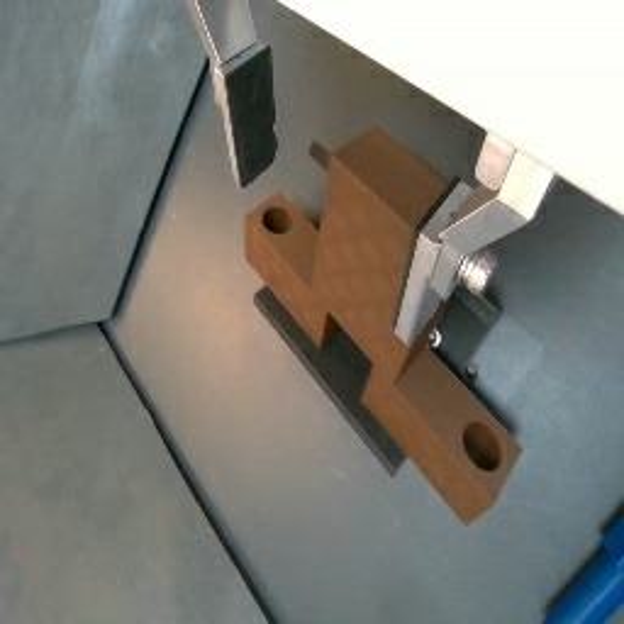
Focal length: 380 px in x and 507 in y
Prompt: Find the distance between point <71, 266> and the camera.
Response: roughly 34.9 cm

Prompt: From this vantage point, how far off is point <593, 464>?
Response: roughly 19.3 cm

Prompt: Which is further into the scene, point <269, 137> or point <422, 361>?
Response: point <422, 361>

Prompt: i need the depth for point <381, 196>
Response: roughly 15.1 cm

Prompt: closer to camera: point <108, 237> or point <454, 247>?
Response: point <454, 247>

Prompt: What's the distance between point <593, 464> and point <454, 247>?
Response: roughly 15.4 cm

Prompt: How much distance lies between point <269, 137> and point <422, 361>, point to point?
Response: roughly 11.6 cm

